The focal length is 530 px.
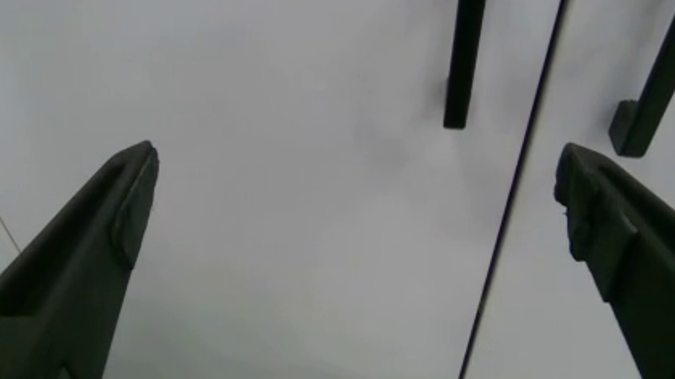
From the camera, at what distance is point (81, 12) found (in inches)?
10.95

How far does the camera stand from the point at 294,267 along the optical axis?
37.5 cm

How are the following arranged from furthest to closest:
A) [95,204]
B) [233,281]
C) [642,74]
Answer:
[233,281]
[642,74]
[95,204]

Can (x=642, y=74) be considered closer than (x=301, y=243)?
Yes

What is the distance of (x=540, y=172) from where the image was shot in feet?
0.965

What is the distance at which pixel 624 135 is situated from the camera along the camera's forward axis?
253mm

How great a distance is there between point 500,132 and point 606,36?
0.223ft

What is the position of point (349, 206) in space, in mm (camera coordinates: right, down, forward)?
(7, 10, 331)

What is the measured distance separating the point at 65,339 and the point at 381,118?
8.97 inches

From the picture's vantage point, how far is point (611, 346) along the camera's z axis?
0.369m

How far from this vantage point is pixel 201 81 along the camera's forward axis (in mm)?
293

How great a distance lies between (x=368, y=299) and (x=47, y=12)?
273 millimetres

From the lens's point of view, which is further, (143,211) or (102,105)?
(102,105)

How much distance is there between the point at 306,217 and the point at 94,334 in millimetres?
255

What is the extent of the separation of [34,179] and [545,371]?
39.8 centimetres

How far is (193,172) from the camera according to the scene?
33.6 centimetres

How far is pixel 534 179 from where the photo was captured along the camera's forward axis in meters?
0.298

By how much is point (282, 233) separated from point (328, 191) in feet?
0.169

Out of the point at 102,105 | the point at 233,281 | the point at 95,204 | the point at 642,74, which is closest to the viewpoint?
the point at 95,204

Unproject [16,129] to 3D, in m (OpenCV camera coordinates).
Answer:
(-0.212, -0.040, 0.340)

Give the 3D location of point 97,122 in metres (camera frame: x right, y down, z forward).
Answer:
(-0.151, -0.042, 0.324)

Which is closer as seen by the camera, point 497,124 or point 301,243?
point 497,124

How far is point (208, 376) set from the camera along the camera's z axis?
491 millimetres
